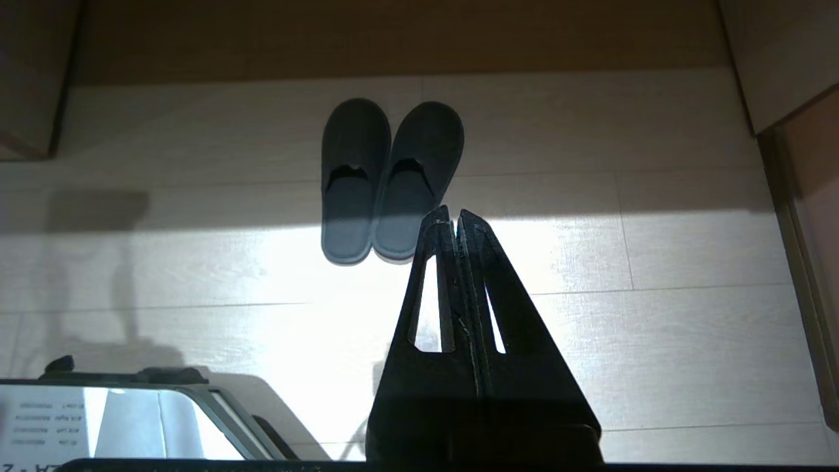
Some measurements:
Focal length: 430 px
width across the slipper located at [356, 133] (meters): 0.09
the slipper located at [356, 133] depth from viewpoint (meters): 0.66
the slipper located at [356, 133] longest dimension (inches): 11
